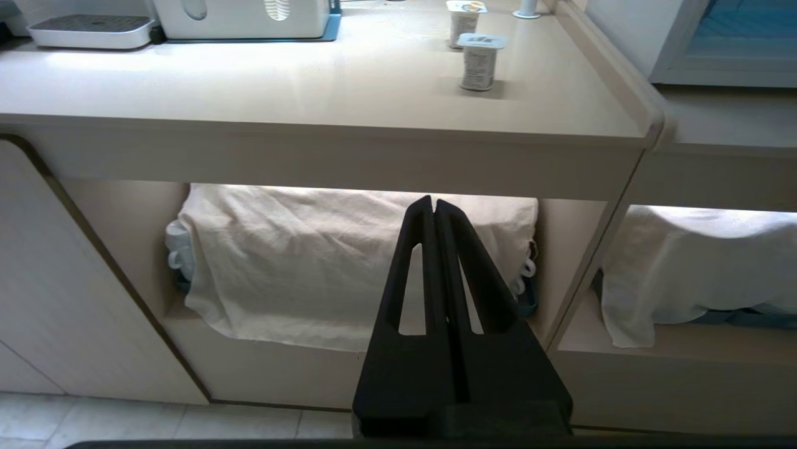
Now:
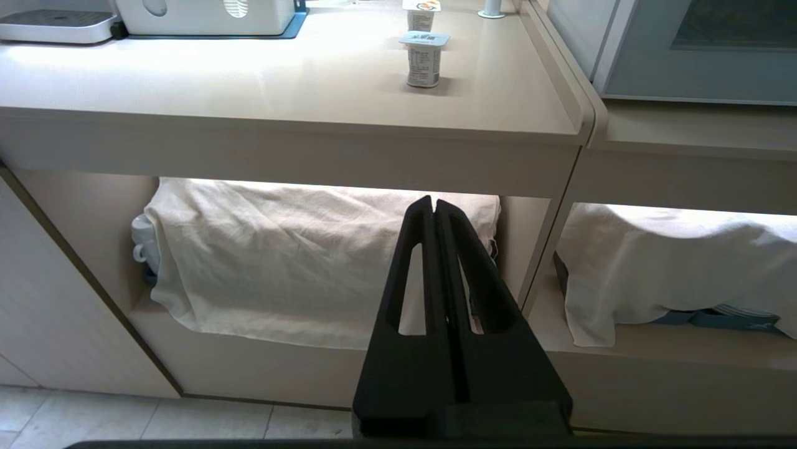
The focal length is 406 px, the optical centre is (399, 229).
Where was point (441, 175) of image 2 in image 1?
[494, 180]
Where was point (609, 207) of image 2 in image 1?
[651, 208]
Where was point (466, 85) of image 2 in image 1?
[520, 87]
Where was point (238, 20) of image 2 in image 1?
[278, 23]
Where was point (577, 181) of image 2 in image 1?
[637, 184]
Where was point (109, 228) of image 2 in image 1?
[145, 235]
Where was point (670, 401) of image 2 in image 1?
[706, 400]
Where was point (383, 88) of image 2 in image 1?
[437, 92]
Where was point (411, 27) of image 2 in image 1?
[456, 29]
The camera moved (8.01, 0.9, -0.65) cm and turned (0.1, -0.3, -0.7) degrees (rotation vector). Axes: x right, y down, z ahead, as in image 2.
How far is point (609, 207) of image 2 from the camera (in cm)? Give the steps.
In image 1: (651, 208)
Lens distortion: small
Without the rotation = (651, 208) rotated by (-0.1, 0.3, 0.7) degrees = (654, 212)
Disparity in x = 654 - 609 = 45 px
Pixels from centre = 654 - 399 = 255 px
Depth = (focal length * move right - pixels from centre * move ahead) / disparity = (406 * 8.01 - 255 * (-0.65)) / 45 = (3252.06 - (-165.75)) / 45 = 3417.81 / 45 = 76.0 cm
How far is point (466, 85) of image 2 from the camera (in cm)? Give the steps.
In image 1: (520, 87)
Lens distortion: small
Without the rotation = (520, 87) rotated by (-0.1, 0.3, 0.7) degrees = (524, 89)
Disparity in x = 524 - 466 = 58 px
Pixels from centre = 524 - 399 = 125 px
Depth = (focal length * move right - pixels from centre * move ahead) / disparity = (406 * 8.01 - 125 * (-0.65)) / 58 = (3252.06 - (-81.25)) / 58 = 3333.31 / 58 = 57.5 cm
